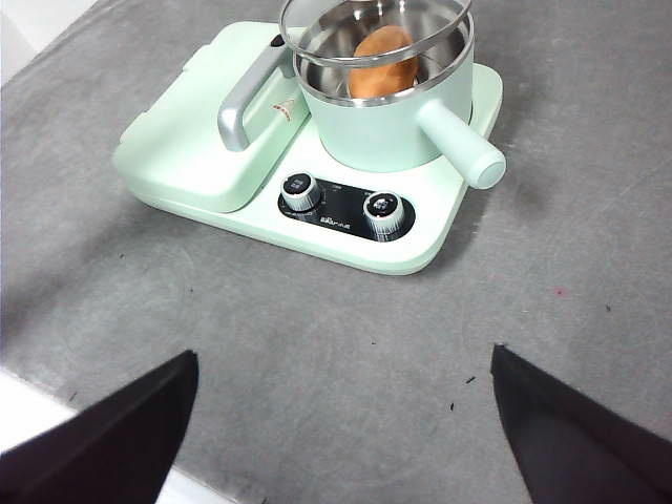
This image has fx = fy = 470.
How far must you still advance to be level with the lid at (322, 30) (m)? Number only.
0.366
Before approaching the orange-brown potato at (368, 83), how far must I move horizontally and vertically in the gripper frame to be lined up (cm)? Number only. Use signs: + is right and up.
[2.0, 5.9]
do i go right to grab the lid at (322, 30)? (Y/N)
N
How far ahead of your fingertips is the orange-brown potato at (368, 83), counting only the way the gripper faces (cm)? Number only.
32.6
